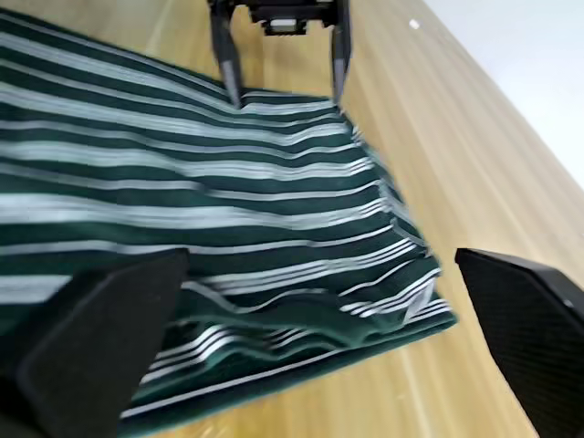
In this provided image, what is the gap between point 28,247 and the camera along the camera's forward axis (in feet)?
0.391

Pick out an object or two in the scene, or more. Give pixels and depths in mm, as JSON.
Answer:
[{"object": "cloth", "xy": [182, 192], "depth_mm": 166}]

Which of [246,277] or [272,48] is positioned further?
[272,48]

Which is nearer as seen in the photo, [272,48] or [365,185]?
[365,185]

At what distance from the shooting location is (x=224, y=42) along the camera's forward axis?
0.219 m

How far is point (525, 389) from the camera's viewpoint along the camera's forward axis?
0.061 metres

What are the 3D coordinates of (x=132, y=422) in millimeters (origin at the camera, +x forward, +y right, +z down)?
(105, -64, 72)

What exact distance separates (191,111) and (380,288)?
0.618 ft

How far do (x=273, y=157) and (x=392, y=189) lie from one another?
116mm

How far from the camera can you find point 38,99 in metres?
0.158

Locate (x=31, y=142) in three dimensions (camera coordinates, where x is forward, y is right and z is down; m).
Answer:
(0.143, -0.140, -0.048)

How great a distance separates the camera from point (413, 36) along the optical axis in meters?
0.553

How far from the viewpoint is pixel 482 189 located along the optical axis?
35.6 centimetres

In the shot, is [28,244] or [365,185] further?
[365,185]

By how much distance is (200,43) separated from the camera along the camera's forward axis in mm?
270

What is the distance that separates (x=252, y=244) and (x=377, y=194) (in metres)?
0.125

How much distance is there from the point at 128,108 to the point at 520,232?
16.77 inches

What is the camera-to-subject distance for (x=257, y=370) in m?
0.134
